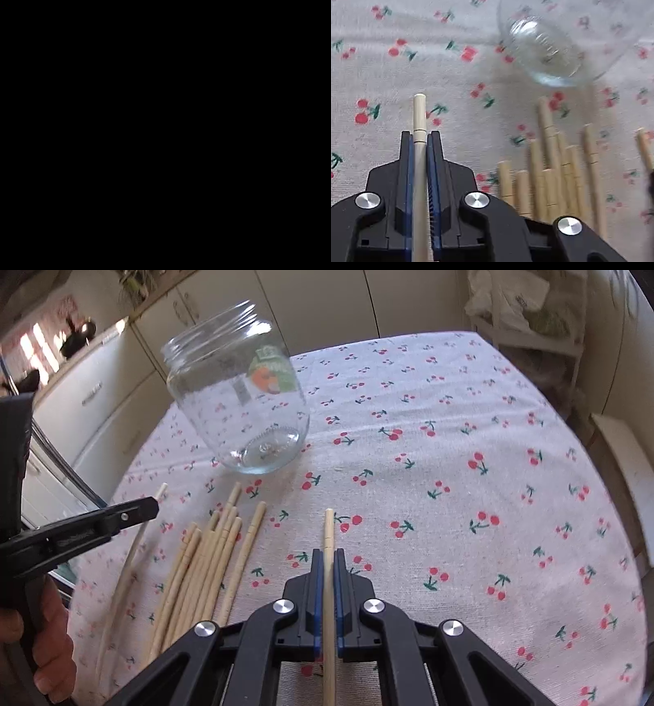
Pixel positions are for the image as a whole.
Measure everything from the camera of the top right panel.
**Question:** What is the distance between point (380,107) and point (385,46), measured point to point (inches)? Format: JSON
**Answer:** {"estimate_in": 1.5}

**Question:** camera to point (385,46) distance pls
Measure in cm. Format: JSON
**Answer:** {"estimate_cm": 15.9}

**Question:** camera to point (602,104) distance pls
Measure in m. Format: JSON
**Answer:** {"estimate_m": 0.199}

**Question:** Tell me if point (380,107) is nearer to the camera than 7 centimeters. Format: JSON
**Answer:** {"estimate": false}

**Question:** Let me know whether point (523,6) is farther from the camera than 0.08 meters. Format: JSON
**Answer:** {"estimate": true}

